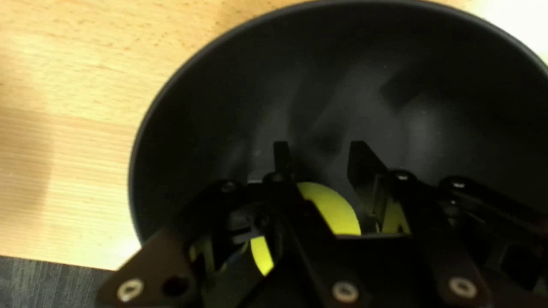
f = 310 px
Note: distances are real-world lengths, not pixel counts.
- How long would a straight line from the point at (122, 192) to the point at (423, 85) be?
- 0.189 meters
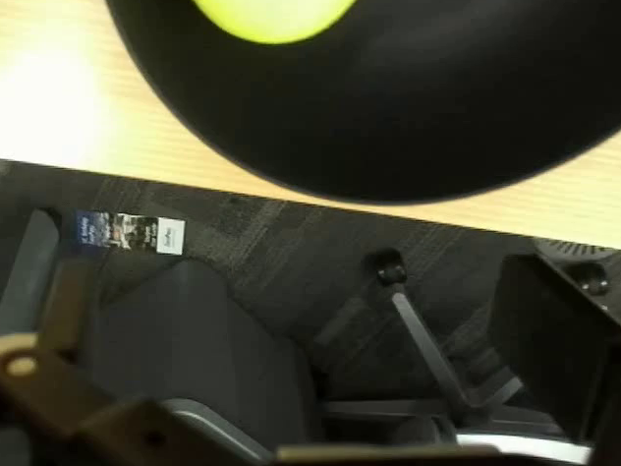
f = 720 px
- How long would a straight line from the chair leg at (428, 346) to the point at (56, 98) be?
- 1.279 meters
